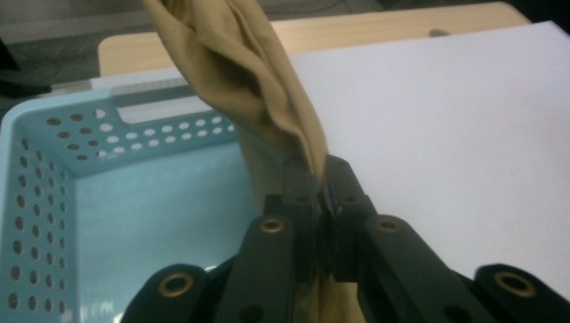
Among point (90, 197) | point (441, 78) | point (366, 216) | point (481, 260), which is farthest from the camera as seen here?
point (441, 78)

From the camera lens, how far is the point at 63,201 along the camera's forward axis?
0.23 meters

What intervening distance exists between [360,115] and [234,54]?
0.29 m

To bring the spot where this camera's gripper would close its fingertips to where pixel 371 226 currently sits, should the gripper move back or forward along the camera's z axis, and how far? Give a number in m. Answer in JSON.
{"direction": "back", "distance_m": 0.042}

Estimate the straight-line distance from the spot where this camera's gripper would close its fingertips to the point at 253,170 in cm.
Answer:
6.1

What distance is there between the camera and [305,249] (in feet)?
0.26

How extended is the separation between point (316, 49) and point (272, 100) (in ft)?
1.25

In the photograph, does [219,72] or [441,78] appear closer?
[219,72]

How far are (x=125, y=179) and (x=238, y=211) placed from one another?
0.11 meters

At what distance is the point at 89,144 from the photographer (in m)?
0.25

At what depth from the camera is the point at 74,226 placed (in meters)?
0.24

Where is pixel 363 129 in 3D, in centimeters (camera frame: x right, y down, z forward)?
(9.4, -3.8, 35.2)

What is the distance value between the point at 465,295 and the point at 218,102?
0.301 feet

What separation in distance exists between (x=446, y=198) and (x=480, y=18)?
461 millimetres

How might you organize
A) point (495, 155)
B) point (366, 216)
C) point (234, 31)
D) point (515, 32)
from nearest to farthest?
point (366, 216), point (234, 31), point (495, 155), point (515, 32)

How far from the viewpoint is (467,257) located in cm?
29.0

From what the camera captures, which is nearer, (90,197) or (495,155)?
(90,197)

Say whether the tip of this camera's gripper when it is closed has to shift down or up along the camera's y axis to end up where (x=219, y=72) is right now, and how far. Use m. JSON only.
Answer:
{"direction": "up", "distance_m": 0.040}

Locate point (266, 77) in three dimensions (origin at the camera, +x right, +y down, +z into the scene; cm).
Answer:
(-0.6, -2.9, 9.9)

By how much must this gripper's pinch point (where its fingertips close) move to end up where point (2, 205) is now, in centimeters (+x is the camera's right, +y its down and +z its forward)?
(-17.3, 1.8, 5.3)

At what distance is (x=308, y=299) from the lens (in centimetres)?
9.1

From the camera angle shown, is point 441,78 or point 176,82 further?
point 441,78

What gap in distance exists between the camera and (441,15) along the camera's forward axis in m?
0.56

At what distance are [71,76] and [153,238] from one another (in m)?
1.17

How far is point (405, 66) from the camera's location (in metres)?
0.42

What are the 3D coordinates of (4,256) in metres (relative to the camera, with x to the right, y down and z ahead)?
(-0.154, 0.052, 0.159)

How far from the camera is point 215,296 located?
64 mm
